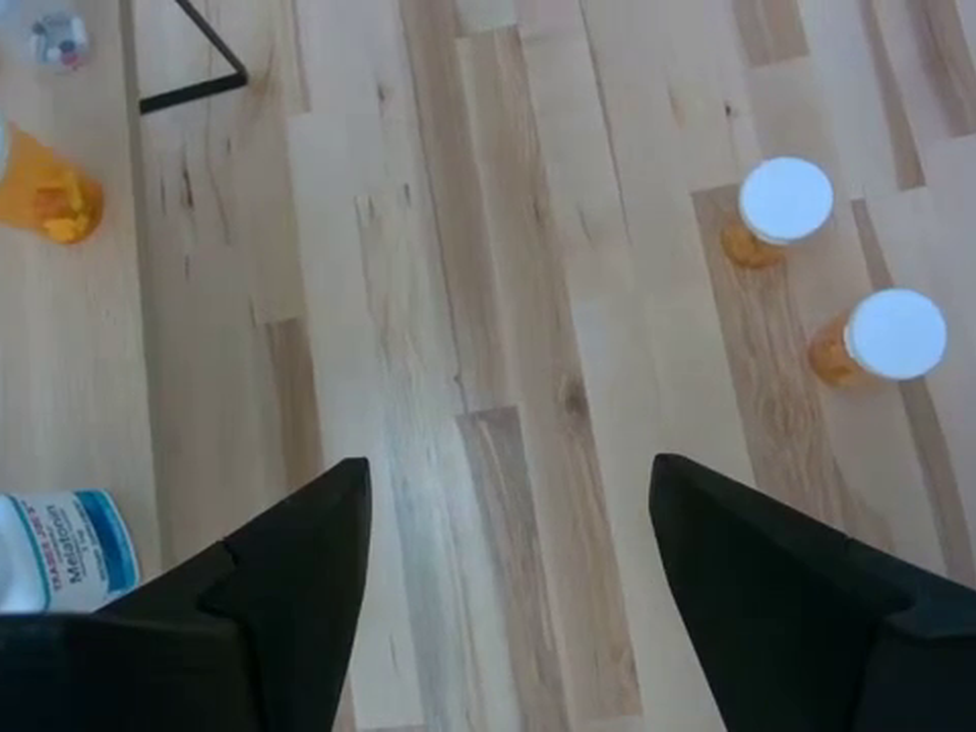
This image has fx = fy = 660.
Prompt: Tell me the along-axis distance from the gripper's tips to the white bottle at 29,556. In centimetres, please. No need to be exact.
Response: 10

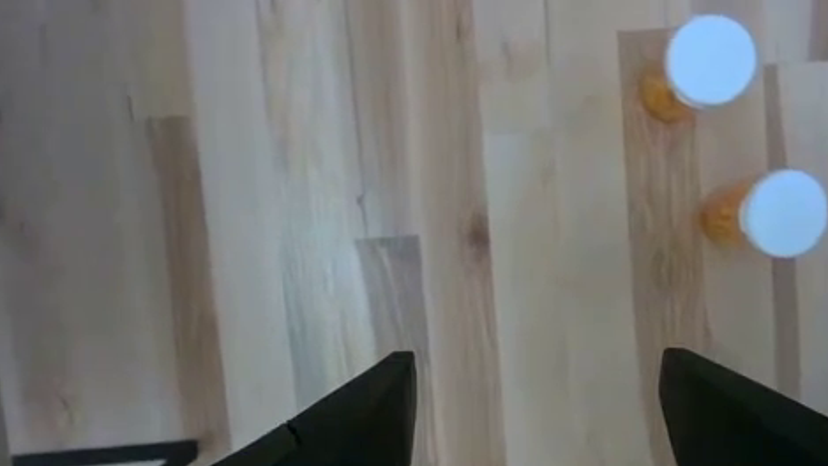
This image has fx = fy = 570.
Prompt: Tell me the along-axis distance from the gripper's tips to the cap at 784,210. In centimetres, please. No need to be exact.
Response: 19

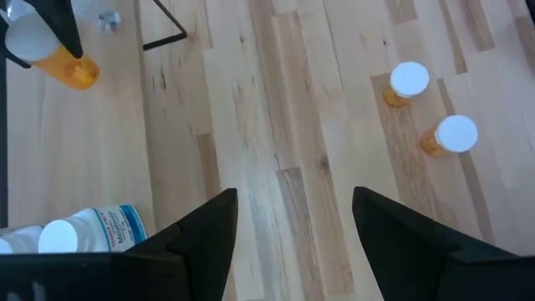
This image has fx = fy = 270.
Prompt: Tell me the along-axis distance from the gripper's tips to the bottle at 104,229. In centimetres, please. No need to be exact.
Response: 10

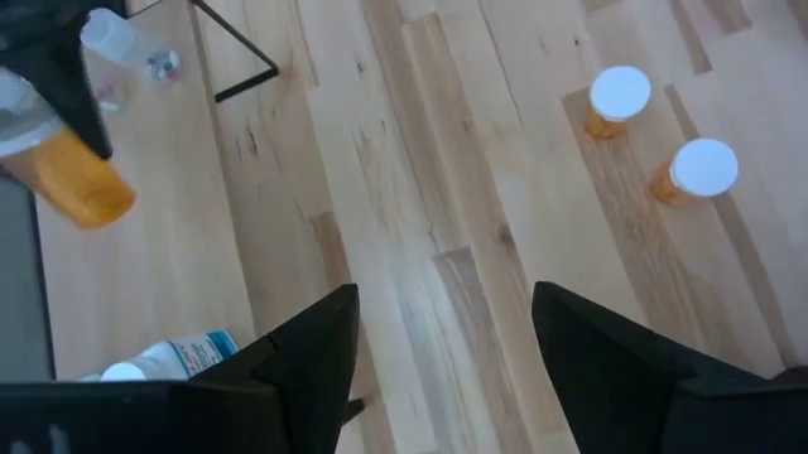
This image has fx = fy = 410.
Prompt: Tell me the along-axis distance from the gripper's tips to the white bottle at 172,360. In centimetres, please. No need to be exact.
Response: 10

